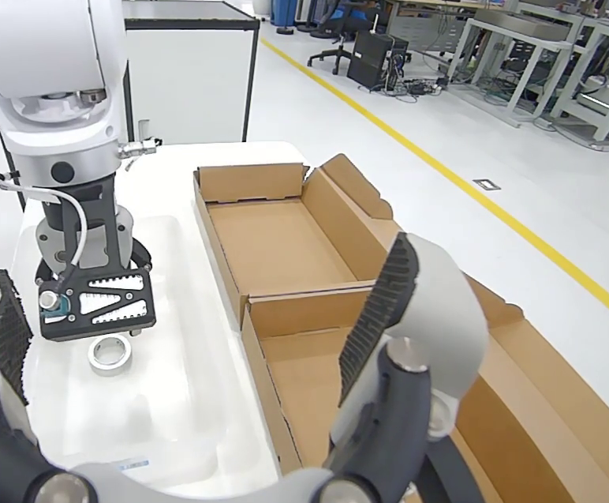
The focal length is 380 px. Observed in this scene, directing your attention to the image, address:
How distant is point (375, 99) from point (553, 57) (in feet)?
5.747

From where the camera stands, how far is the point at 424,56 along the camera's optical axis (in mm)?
4677

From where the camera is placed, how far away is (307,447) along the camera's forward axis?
1.288 ft

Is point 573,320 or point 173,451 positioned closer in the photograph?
point 173,451

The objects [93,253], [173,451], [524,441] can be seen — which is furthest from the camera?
[524,441]

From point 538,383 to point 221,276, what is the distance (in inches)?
18.25

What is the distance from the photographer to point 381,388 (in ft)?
0.271

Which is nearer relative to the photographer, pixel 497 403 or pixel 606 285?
pixel 497 403

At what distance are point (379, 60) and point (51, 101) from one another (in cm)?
386.8

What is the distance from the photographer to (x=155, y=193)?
2.215 ft

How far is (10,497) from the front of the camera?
0.051m

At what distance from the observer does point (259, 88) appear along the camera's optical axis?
344.0 centimetres

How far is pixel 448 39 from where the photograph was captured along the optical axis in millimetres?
4136

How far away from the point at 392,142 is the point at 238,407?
2723mm

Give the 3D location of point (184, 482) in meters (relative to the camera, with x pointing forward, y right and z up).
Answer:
(0.337, -0.110, -0.215)

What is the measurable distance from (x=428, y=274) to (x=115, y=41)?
226 mm

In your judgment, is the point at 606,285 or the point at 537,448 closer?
the point at 537,448

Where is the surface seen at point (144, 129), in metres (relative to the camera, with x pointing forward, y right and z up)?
(1.070, -0.483, 0.372)

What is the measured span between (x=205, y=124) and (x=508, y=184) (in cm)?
216.6

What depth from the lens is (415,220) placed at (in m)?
2.135

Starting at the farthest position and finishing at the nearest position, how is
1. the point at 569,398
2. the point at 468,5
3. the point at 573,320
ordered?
the point at 468,5 > the point at 573,320 > the point at 569,398

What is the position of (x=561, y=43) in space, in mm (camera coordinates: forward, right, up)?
(3473, 2087, 1704)

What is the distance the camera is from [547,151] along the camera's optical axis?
321.4 cm
